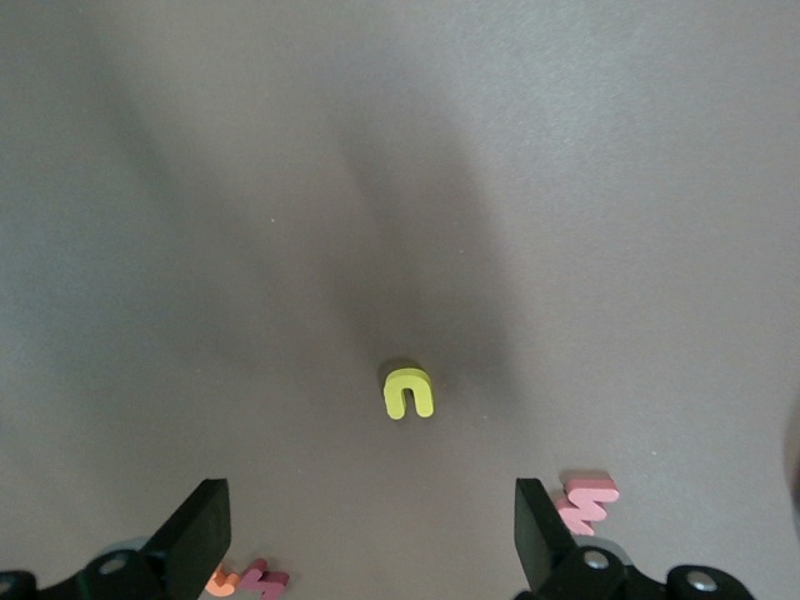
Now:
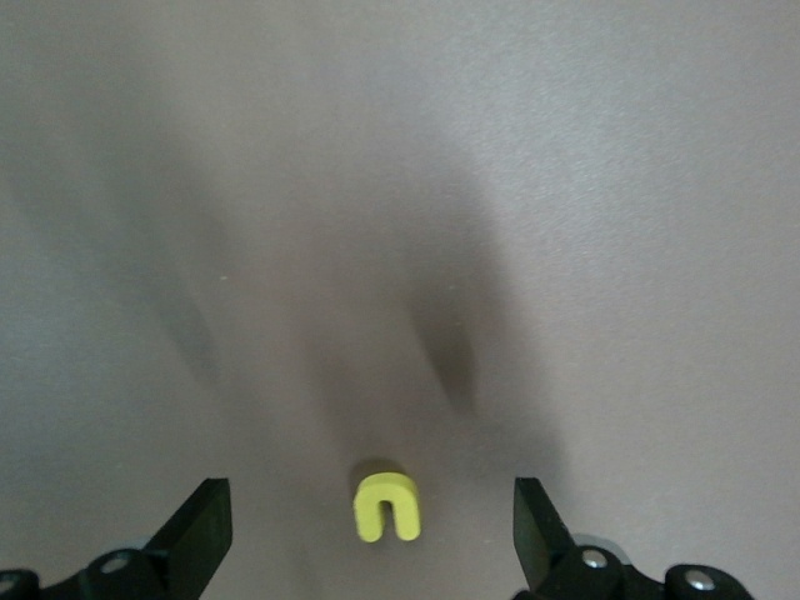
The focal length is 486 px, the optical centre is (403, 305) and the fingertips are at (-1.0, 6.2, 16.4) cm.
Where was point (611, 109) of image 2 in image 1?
[586, 71]
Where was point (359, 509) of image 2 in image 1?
[387, 395]
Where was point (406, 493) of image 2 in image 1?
[423, 383]
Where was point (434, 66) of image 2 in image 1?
[438, 41]
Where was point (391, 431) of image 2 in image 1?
[410, 337]
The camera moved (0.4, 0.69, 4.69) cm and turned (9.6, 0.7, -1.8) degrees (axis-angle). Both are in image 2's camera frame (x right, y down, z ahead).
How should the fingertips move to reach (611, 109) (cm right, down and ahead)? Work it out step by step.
In image 1: (586, 71)
Lens distortion: small
Corrected for the turn = (586, 71) rotated by (-9.6, -0.7, 1.8) degrees = (574, 171)
Shift in y = 171 − 109 = 62 px
Pixels from centre = 171 − 305 = -134 px
Depth = (focal length × move down − pixels from centre × move ahead) ÷ shift = (486 × 0.69 − (-134) × 4.69) ÷ 62 = (335.34 − (-628.46)) ÷ 62 = 963.8 ÷ 62 = 15.5 cm
Right of the camera = (x − centre x) × depth ÷ focal length = (611 − 403) × 15.5 ÷ 486 = 6.6 cm
Down from the camera = (y − centre y) × depth ÷ focal length = (109 − 305) × 15.5 ÷ 486 = -6.3 cm
Offset = (right, down, depth) − fingertips = (6.6, -6.3, 15.5) − (-1.0, 6.2, 16.4) = (7.6, -12.5, -0.9) cm
Would closing now pinch that exact spot? no
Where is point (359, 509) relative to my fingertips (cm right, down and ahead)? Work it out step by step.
In image 1: (387, 395)
Lens distortion: small
Corrected for the turn = (387, 395) rotated by (-9.6, -0.7, 1.8) degrees = (376, 482)
Shift in y = 482 − 509 = -27 px
Pixels from centre = 482 − 305 = 177 px
Depth = (focal length × move down − pixels from centre × move ahead) ÷ shift = (486 × 0.69 − 177 × 4.69) ÷ (-27) = (335.34 − 830.13) ÷ (-27) = -494.79 ÷ (-27) = 18.3 cm
Right of the camera = (x − centre x) × depth ÷ focal length = (359 − 403) × 18.3 ÷ 486 = -1.7 cm
Down from the camera = (y − centre y) × depth ÷ focal length = (509 − 305) × 18.3 ÷ 486 = 7.7 cm
Offset = (right, down, depth) − fingertips = (-1.7, 7.7, 18.3) − (-1.0, 6.2, 16.4) = (-0.7, 1.5, 1.9) cm
Would closing now pinch that exact spot? no
